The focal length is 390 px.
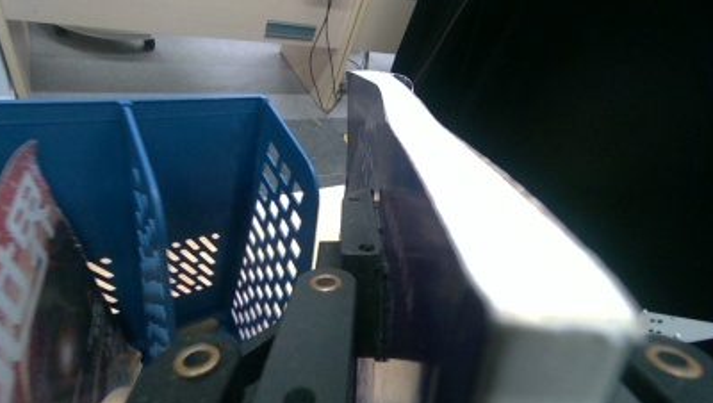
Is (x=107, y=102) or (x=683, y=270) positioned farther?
(x=683, y=270)

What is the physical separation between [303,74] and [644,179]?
154.3cm

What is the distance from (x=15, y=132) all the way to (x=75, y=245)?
8.5 cm

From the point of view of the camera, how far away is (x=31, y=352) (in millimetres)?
173

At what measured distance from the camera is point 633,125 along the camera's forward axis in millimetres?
1147

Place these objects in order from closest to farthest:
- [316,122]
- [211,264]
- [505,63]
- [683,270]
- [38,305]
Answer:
[38,305] → [211,264] → [683,270] → [505,63] → [316,122]

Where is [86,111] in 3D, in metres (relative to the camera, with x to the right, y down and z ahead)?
(-0.142, -0.047, 0.200)

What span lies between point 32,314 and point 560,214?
1.48 metres

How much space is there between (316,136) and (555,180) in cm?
99.8

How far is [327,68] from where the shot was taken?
5.949 ft

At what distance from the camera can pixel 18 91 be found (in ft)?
4.07

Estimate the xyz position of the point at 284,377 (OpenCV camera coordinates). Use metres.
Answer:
(-0.010, 0.025, 0.055)

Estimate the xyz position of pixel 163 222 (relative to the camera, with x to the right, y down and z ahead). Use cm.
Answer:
(-8.7, 0.9, 17.2)

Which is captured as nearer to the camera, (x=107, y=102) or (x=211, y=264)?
(x=107, y=102)

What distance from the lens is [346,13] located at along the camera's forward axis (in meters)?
1.61

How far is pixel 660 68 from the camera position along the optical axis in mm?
1075

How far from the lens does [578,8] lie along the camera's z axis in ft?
4.23

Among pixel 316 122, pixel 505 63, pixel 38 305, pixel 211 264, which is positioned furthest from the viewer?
pixel 316 122

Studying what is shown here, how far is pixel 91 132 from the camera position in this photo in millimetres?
209

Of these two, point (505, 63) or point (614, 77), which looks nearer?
point (614, 77)

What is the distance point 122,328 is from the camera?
13.15 inches

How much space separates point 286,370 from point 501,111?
5.565ft

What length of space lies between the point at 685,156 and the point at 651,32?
367 millimetres
